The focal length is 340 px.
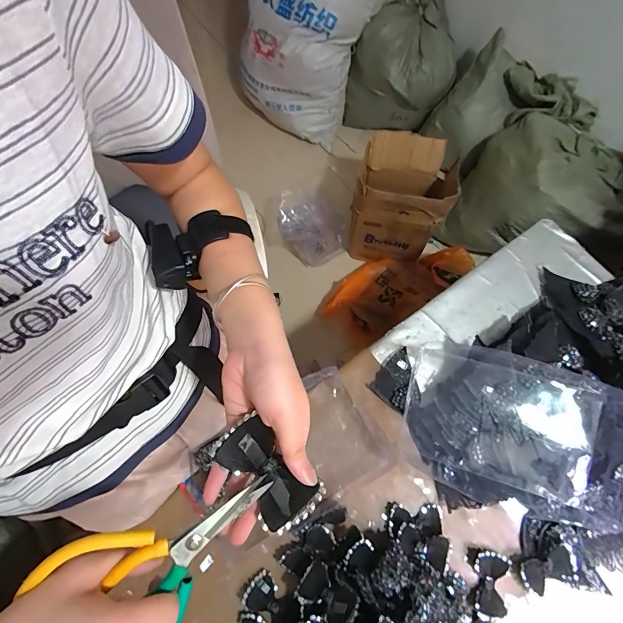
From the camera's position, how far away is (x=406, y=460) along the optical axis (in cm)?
60.2

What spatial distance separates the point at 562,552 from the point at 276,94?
179.8cm

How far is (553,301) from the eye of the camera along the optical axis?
69.9 centimetres

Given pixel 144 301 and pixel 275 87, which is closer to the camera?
pixel 144 301

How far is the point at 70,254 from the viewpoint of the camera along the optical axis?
21.3 cm

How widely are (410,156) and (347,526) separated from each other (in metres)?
1.248

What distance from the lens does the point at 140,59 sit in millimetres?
220

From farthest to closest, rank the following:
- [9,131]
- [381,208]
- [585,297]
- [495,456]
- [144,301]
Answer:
[381,208]
[585,297]
[495,456]
[144,301]
[9,131]

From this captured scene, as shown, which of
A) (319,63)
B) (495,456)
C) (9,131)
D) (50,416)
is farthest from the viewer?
(319,63)

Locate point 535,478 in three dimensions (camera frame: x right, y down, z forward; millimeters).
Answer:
(353, 263, 537)

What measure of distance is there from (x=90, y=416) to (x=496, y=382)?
22.55 inches

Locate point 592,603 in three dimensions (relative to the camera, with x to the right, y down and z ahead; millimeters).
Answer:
(439, 456, 534)

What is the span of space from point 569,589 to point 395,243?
1095 millimetres

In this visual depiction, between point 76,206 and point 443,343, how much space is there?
25.51 inches

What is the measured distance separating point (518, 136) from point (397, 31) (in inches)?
24.64

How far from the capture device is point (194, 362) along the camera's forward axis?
1.255 feet

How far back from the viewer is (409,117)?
5.272 ft

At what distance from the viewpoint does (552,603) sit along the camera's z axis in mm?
541

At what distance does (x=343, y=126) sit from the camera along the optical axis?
1765 millimetres

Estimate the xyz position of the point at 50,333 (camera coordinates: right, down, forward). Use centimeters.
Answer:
(-17.5, 1.5, 22.9)

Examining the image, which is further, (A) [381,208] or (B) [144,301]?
(A) [381,208]

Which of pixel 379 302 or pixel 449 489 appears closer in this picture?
pixel 449 489

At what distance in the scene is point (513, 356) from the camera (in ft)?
1.680
